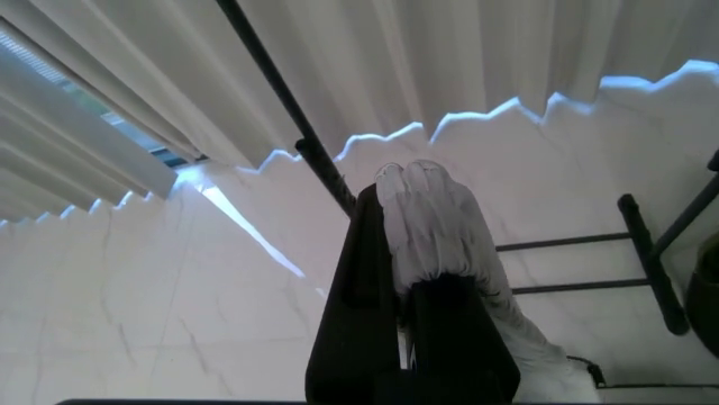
Question: So how far away from us is the spot at pixel column 509, row 78 in this picture (metres)? Use a full sentence.
Answer: Along the camera's viewing axis, the spot at pixel column 509, row 78 is 1.33 meters out.

Question: The spot at pixel column 344, row 164 or the spot at pixel column 325, row 271: which one is farther away from the camera? Use a full sentence.
Answer: Given the spot at pixel column 344, row 164 and the spot at pixel column 325, row 271, the farther one from the lens is the spot at pixel column 344, row 164.

Question: the depth at the spot at pixel column 588, row 82 (metres)? Use a full sentence.
Answer: The spot at pixel column 588, row 82 lies at roughly 1.27 meters from the camera.

